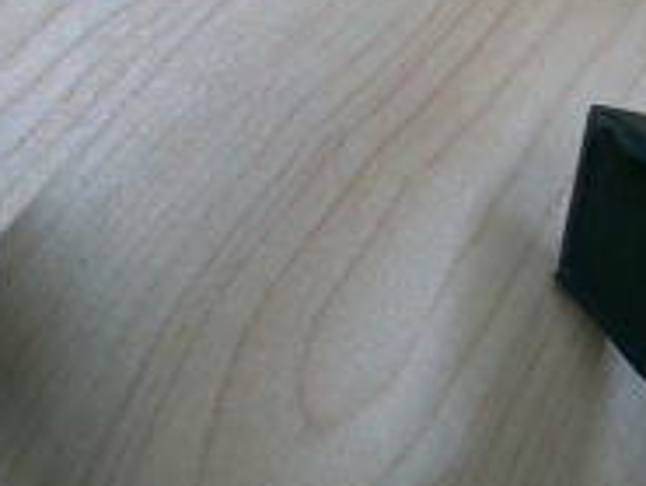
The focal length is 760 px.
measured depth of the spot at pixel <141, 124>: 10.6 cm
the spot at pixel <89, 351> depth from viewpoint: 9.4 cm
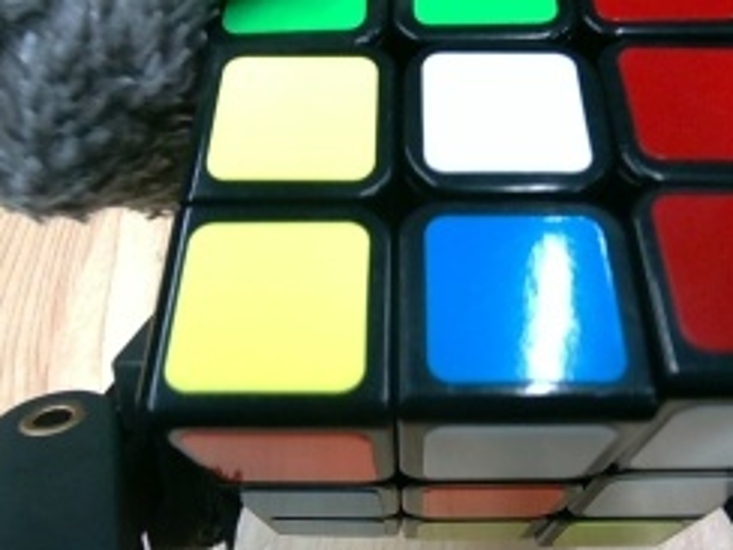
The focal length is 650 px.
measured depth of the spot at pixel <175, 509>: 7.3 cm
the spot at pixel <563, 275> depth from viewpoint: 6.0 cm
